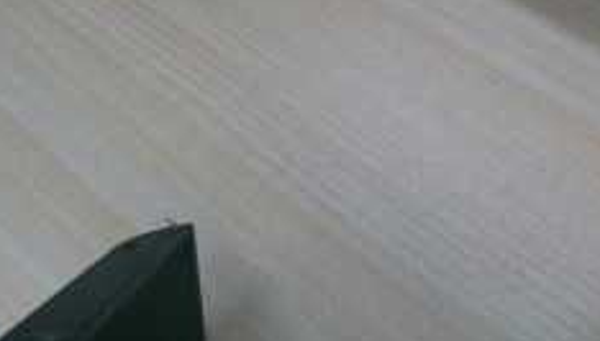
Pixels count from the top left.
Point (108, 52) — depth?
The camera is separated from point (108, 52) by 5.7 inches.
From the camera, how far is point (365, 124)?
The estimated depth of point (365, 124) from the camera is 4.8 inches.
How far away does point (280, 191) sit from the point where this was shot?
The distance from the camera to point (280, 191) comes out to 4.6 inches.
i need the depth for point (257, 52)
From where the picture was taken, point (257, 52) is about 5.5 inches away.
How far is point (257, 52) to point (365, 124)?
The vector from point (257, 52) to point (365, 124) has a length of 1.3 inches.
What distance is point (501, 88) from the camera at?
The distance from the camera to point (501, 88) comes out to 4.9 inches.
camera to point (50, 144) distance pls
The photo places point (50, 144) at a depth of 5.2 inches.
Is the separation between point (11, 147) and the camera under 2.8 inches? (Y/N)
N
